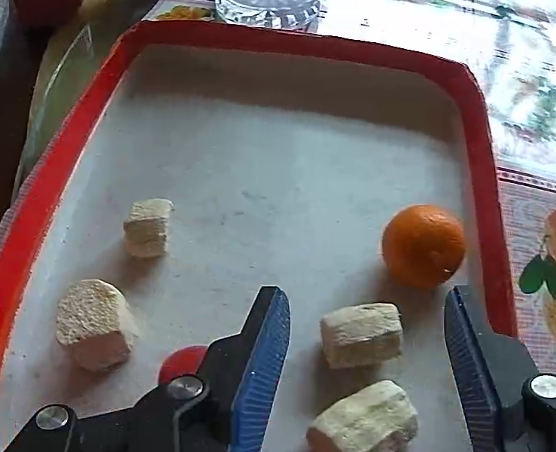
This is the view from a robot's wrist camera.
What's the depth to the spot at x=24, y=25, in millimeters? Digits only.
355
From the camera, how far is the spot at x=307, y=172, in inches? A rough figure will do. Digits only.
9
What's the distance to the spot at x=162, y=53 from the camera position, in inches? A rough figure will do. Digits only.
10
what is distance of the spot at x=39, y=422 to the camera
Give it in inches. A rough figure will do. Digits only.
3
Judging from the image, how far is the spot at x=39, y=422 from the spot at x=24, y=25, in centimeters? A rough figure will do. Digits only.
40
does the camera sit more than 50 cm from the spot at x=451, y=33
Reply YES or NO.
NO
